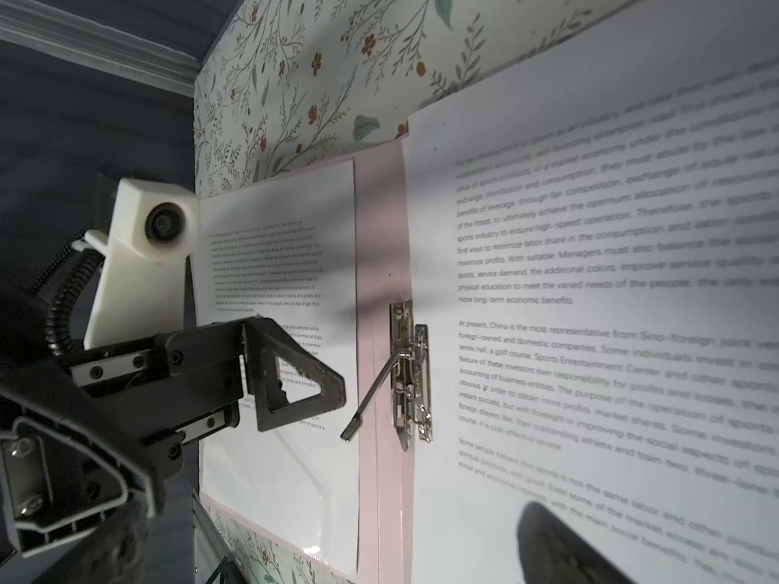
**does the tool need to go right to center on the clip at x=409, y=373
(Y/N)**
Y

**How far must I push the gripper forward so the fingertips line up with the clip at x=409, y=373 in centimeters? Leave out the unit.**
14.4

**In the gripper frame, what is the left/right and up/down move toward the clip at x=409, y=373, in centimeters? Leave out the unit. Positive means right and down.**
5.2, 5.9

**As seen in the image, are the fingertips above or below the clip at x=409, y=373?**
below

